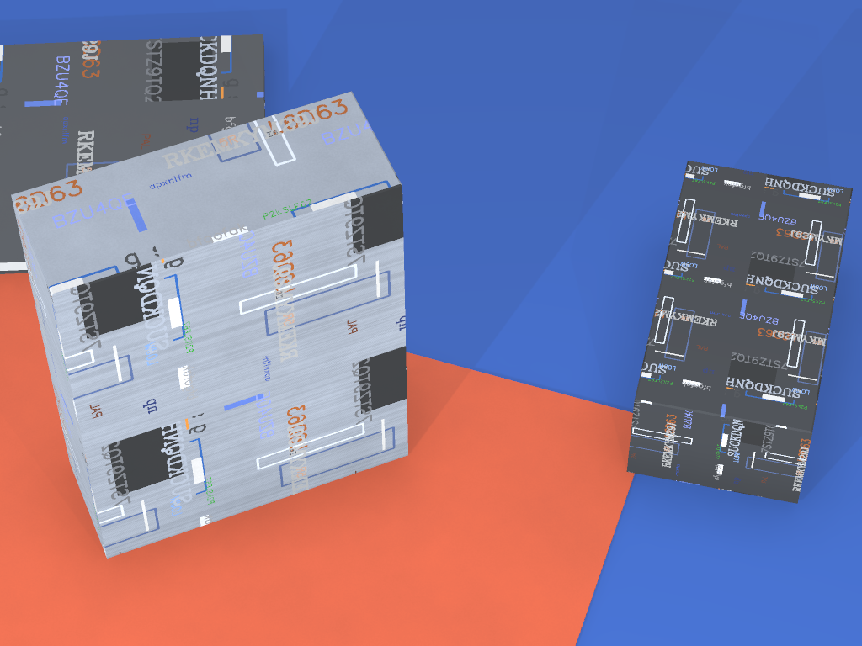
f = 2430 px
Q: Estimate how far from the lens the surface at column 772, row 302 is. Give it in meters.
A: 1.26 m
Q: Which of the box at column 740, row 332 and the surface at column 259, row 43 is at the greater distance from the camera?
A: the surface at column 259, row 43
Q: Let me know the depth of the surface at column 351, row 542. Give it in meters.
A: 1.25 m
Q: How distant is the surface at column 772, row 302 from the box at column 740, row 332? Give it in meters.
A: 0.03 m
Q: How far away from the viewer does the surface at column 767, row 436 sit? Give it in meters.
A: 1.22 m
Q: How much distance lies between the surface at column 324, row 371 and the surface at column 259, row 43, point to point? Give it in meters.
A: 0.32 m
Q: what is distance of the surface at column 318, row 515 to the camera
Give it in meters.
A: 1.26 m
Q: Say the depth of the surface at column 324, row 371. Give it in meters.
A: 1.19 m
